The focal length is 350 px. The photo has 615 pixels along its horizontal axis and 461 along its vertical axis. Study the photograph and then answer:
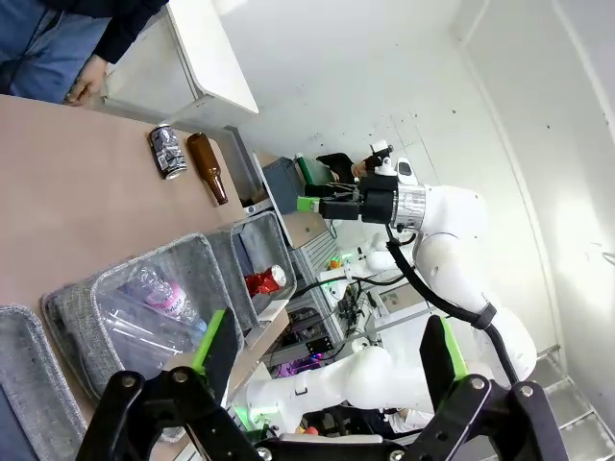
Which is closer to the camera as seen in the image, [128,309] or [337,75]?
[128,309]

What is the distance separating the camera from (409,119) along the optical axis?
2.578m

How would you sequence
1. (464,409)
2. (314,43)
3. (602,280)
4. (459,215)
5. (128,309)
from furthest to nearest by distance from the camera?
(314,43) > (602,280) > (459,215) > (128,309) > (464,409)

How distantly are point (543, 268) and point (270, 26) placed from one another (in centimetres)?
265.3

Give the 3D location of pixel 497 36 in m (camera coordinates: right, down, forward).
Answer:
(1.326, -1.394, 1.893)

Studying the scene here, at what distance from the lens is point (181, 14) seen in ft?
3.485

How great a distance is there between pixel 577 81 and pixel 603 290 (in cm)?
125.3

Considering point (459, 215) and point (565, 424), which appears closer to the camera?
point (459, 215)

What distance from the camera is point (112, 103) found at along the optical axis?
6.229 ft

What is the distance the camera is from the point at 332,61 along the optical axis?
8.229ft

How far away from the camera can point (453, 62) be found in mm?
2446

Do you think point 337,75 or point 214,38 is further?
point 337,75

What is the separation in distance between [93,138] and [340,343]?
179.5 cm

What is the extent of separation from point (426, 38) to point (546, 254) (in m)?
2.000

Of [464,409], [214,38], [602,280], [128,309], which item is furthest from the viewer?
[602,280]

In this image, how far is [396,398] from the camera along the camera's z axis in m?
0.725

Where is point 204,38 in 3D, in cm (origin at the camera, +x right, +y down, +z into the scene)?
(-41.6, -79.4, 121.0)

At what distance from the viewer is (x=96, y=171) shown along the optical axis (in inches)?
20.24

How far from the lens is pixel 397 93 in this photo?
101.87 inches

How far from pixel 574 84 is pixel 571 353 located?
1.973 m

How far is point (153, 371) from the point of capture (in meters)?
0.471

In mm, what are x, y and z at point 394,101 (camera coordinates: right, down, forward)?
(699, -1077, 2597)

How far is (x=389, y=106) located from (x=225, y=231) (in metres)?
2.352
